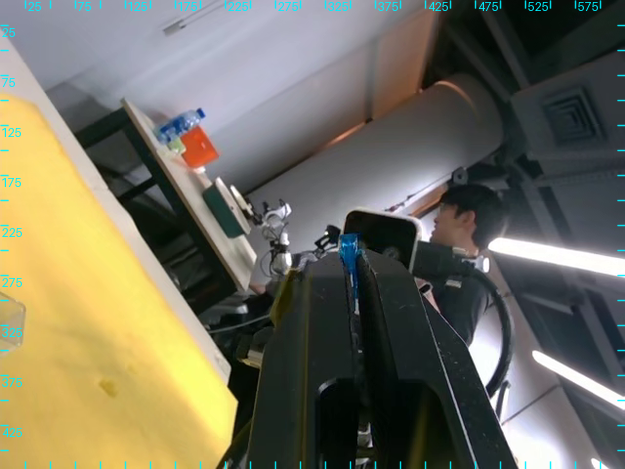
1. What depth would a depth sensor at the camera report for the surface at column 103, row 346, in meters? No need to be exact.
approximately 0.33 metres
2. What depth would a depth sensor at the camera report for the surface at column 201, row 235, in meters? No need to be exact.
approximately 1.17 metres
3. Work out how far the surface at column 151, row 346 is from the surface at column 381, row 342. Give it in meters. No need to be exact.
approximately 0.41 metres
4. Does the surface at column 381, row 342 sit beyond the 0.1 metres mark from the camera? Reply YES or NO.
NO
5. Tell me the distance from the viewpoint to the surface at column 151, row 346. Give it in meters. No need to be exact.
approximately 0.42 metres
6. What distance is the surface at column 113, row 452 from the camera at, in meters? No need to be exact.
approximately 0.26 metres
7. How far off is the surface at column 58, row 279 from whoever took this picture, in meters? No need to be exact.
approximately 0.33 metres
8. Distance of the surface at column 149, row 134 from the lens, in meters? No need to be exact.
approximately 1.17 metres
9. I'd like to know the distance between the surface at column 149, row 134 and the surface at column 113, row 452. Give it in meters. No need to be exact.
approximately 1.08 metres
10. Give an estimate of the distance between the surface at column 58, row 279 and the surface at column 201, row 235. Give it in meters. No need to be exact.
approximately 0.85 metres
